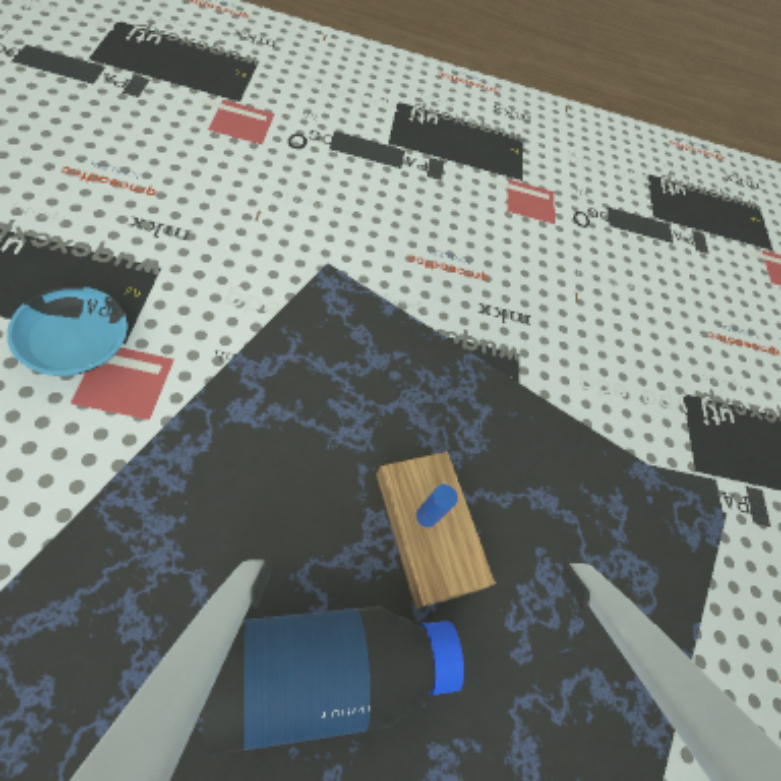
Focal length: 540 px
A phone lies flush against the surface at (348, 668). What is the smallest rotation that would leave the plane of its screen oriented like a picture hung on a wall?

89°

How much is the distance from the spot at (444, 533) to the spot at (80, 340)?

24 cm

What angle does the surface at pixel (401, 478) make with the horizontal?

0°

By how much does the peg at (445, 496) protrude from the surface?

3 cm

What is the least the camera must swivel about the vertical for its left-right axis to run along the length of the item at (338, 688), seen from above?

7°

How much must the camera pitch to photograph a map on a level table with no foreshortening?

31°

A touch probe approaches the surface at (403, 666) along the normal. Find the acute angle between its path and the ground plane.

62°

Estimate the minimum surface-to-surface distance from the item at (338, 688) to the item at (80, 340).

16 cm

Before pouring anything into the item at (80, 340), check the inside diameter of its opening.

6 cm

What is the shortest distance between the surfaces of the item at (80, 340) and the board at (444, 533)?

17 cm

